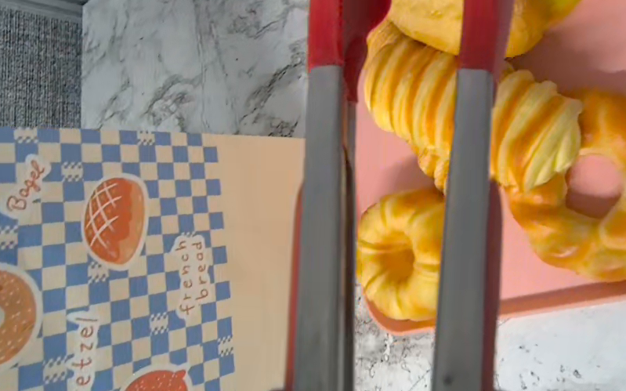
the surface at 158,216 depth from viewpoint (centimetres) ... 38.9
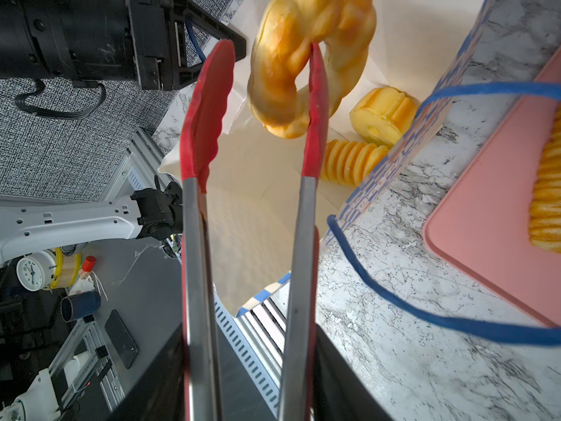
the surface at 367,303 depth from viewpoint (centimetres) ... 40.7
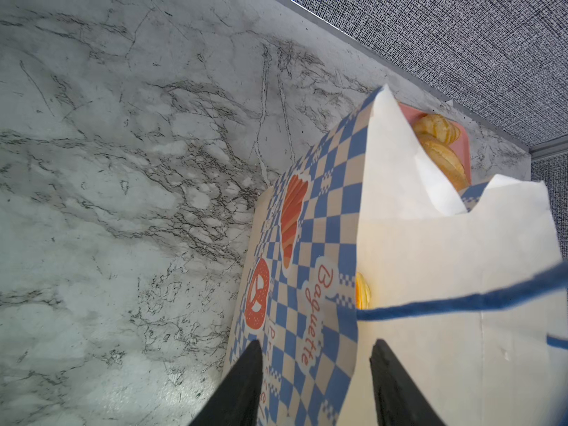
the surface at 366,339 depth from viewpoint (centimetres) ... 18.9
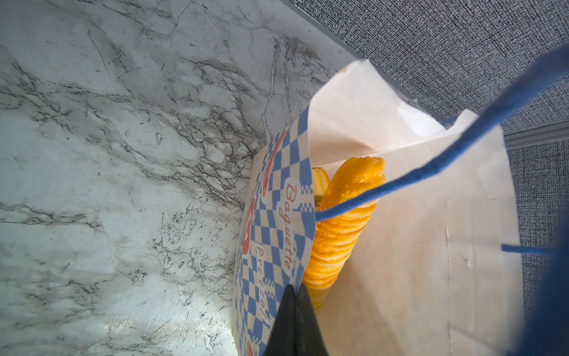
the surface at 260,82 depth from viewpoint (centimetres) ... 36.5
